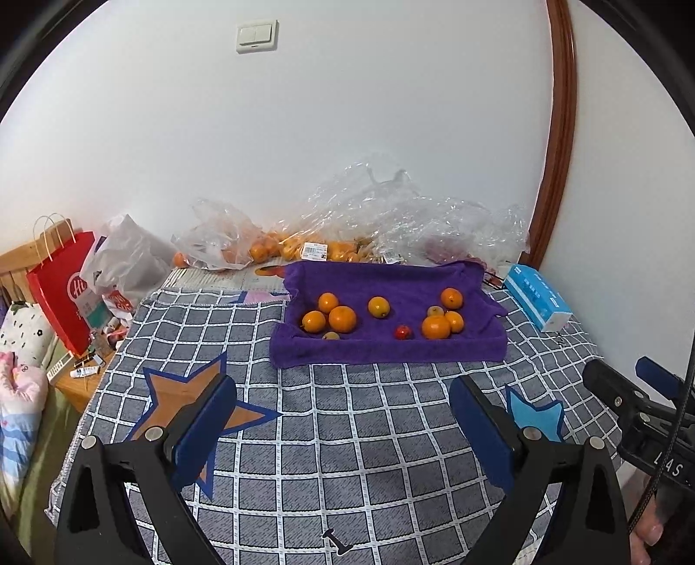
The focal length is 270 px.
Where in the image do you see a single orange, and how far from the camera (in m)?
(378, 307), 0.408 m

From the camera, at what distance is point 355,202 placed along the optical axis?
0.53 metres

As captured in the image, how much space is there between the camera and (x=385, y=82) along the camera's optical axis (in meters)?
0.42

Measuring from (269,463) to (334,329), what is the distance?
0.21m

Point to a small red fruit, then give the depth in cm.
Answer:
(403,332), 37.5 cm

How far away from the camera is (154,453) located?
5.2 cm

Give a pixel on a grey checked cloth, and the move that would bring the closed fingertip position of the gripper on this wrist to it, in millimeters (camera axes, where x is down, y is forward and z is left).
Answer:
(330,439), offset (109, 123, 12)

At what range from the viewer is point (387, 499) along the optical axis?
0.661 feet

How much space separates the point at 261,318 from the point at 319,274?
0.14 metres

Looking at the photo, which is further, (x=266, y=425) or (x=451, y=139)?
(x=451, y=139)

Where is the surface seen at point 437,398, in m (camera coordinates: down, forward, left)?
(0.122, 0.307, -0.120)

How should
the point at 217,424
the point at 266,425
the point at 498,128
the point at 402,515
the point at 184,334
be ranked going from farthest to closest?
1. the point at 498,128
2. the point at 184,334
3. the point at 266,425
4. the point at 402,515
5. the point at 217,424

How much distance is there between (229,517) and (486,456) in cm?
23.5

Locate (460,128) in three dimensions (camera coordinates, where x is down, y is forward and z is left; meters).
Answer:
(-0.406, 0.487, -0.278)

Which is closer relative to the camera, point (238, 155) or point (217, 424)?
point (217, 424)

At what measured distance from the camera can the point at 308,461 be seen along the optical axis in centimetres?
23.0

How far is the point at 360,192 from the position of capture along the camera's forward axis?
51.3cm

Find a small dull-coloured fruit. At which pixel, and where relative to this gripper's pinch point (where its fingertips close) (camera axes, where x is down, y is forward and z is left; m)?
[435,311], offset (-0.019, 0.280, -0.150)

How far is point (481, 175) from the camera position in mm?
557

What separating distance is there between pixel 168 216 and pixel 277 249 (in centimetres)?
31.2

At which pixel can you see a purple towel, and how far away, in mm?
(387, 348), 338 mm

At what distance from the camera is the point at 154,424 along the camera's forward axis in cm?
22.8

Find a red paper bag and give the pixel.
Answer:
[61, 287]
